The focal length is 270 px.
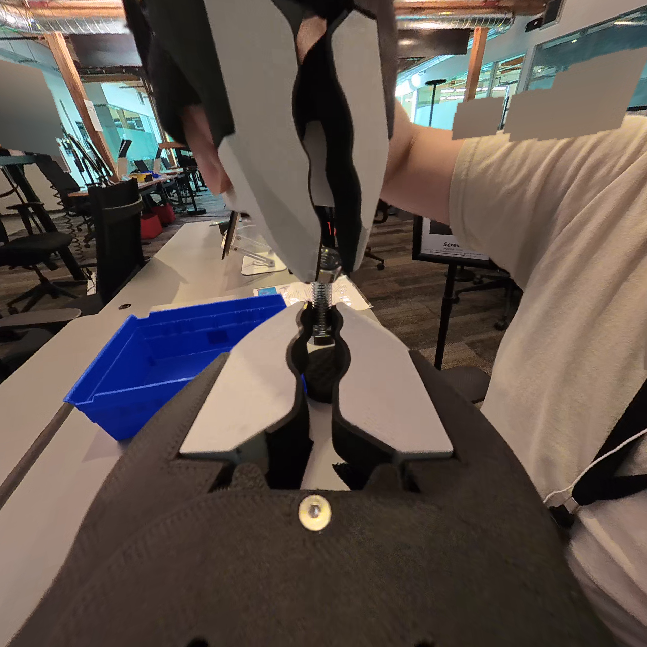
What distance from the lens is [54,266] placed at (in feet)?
7.400

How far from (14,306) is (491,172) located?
355.2 centimetres

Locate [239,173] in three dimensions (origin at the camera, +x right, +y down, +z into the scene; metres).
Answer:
(-0.027, -0.048, 0.087)

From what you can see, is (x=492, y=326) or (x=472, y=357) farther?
(x=492, y=326)

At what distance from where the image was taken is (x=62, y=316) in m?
0.919

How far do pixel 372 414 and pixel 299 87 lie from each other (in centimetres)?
12.7

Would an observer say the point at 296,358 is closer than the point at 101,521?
No

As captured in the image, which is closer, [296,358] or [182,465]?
[182,465]

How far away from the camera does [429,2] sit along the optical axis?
171.13 inches

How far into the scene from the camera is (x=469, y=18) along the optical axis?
4.599 m

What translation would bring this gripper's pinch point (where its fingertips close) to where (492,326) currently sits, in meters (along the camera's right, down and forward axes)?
(1.090, 0.030, 1.609)

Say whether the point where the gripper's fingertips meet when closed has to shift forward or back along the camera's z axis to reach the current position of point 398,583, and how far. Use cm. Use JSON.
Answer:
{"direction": "back", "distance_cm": 10.2}

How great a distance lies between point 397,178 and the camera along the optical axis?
33.9 cm

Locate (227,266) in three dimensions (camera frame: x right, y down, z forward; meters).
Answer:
(-0.376, -0.225, 1.065)

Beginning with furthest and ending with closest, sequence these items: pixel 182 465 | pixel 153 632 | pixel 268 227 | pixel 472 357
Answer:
1. pixel 472 357
2. pixel 268 227
3. pixel 182 465
4. pixel 153 632

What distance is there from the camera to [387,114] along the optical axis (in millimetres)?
112

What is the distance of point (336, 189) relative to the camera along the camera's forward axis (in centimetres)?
11.5

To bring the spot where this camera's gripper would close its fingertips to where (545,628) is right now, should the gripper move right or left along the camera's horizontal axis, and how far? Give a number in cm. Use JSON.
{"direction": "right", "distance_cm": 3.1}

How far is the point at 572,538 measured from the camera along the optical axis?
257mm

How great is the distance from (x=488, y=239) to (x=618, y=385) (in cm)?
18.5

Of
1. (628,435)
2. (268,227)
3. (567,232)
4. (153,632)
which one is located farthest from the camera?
(567,232)

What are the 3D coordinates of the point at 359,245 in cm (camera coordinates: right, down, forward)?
(1.6, -3.3, 11.6)

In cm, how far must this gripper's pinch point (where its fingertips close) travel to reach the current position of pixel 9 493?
49.3

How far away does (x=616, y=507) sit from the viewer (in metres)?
0.227

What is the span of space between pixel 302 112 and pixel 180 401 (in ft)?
0.402

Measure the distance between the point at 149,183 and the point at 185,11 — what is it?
5136 mm

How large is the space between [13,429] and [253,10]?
630 mm
